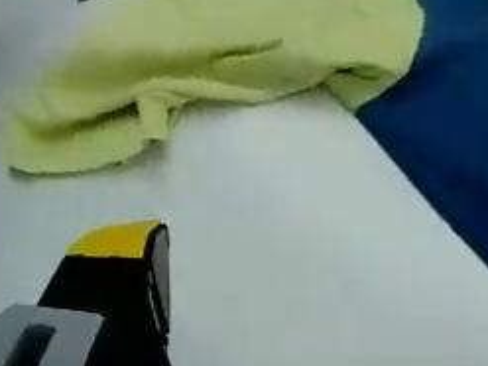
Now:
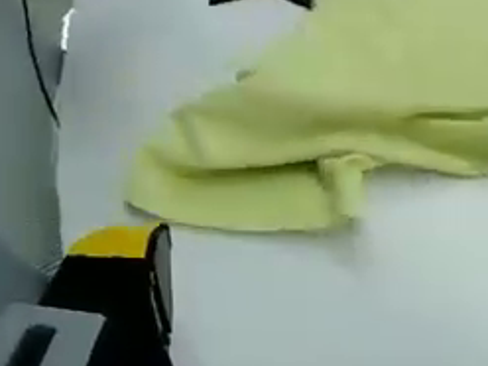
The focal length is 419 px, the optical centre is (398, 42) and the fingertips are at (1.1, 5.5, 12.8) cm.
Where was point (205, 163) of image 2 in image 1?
[56, 119]
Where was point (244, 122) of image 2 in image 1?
[84, 82]
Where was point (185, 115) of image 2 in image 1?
[46, 85]
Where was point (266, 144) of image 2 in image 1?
[99, 96]
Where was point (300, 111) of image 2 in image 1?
[126, 65]
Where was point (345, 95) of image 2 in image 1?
[156, 46]
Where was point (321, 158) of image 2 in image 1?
[137, 100]
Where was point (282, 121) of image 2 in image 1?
[113, 75]
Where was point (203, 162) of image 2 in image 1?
[55, 119]
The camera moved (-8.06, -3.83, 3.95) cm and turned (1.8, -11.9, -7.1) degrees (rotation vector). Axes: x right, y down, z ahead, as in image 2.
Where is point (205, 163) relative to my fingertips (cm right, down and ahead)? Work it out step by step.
In image 1: (56, 119)
Lens distortion: noticeable, but triangulation still works here
Without the rotation = (56, 119) rotated by (-1.8, 11.9, 7.1) degrees = (174, 89)
Parallax in y = 89 - 163 = -74 px
Pixels from centre = 89 - 42 = 47 px
Depth = (focal length · move down - pixels from centre · move ahead) / parallax = (419 · (-3.83) - 47 · 3.95) / (-74) = (-1604.77 - 185.65) / (-74) = -1790.42 / (-74) = 24.2 cm
Right of the camera ≈ -12.5 cm
Down from the camera ≈ 7.8 cm
Offset = (right, down, depth) - fingertips = (-12.5, 7.8, 24.2) - (1.1, 5.5, 12.8) = (-13.6, 2.3, 11.4) cm
Between the fingers? no
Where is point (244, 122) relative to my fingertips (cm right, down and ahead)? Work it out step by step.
In image 1: (84, 82)
Lens distortion: too large to triangulate
Depth ≈ 24.1 cm
Right of the camera ≈ -9.4 cm
Down from the camera ≈ 5.0 cm
Offset = (right, down, depth) - fingertips = (-9.4, 5.0, 24.1) - (1.1, 5.5, 12.8) = (-10.5, -0.5, 11.3) cm
Between the fingers? no
